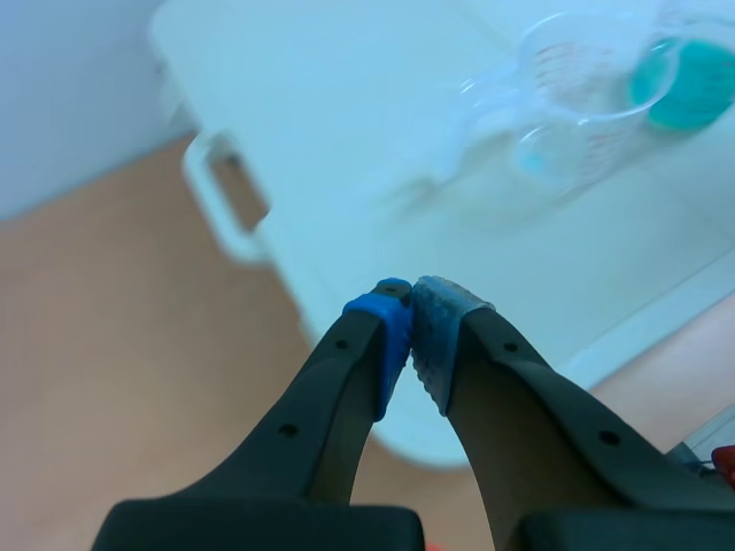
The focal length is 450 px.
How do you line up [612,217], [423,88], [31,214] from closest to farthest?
[612,217], [423,88], [31,214]

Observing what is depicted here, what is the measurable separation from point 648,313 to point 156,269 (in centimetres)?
53.3

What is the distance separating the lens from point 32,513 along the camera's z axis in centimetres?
45.8

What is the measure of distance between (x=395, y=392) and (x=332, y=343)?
18.9 cm

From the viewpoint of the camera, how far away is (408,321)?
124 mm

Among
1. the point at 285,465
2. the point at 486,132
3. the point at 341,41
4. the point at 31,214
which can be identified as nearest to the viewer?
the point at 285,465

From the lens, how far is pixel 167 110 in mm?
609

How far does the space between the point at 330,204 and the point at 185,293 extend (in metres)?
0.295

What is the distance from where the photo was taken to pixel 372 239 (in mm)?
325

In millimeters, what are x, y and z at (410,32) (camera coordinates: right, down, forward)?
(38, -242, 430)

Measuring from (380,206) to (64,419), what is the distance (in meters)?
0.438

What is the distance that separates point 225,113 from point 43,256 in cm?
38.9

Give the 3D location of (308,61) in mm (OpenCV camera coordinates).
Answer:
(-59, -209, 420)

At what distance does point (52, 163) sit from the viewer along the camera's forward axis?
61.8 cm

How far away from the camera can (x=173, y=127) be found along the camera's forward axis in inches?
25.25

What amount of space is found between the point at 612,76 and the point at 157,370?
0.535 meters

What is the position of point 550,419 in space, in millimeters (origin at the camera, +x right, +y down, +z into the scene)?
(28, 21, 69)

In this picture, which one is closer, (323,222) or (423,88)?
(323,222)

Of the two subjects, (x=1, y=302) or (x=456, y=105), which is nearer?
(x=456, y=105)

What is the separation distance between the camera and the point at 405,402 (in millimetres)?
271

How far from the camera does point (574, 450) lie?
0.063 meters

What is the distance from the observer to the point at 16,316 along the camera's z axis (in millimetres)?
561

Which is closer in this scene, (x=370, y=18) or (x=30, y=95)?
(x=370, y=18)
